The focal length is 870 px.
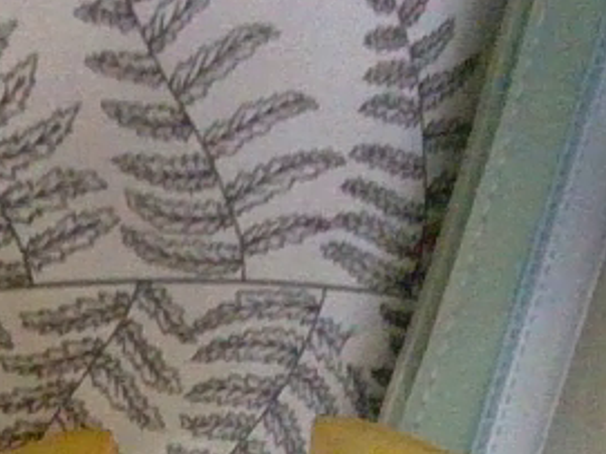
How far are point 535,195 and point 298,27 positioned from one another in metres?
0.039

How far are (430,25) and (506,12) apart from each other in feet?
0.035

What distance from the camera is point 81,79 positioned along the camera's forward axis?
3.39 inches

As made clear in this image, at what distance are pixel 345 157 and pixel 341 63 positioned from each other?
1.1cm

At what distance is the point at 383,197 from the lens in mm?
110

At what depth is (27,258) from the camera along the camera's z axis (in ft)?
0.287

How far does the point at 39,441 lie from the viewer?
85 millimetres

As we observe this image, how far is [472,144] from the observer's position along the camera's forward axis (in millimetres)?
112

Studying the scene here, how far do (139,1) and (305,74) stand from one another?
0.072 feet

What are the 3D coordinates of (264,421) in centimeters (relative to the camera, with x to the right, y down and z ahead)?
(-0.5, 2.3, 10.8)

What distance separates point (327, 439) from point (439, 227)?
0.037 meters

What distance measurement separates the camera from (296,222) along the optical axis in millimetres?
104

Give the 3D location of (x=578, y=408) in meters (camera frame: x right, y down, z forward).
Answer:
(0.037, 0.024, 0.125)

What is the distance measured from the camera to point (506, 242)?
11.4cm

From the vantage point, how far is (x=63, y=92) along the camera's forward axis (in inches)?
3.37

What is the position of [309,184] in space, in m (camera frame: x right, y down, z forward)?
(0.001, -0.005, 0.104)

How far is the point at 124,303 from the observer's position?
0.094 metres
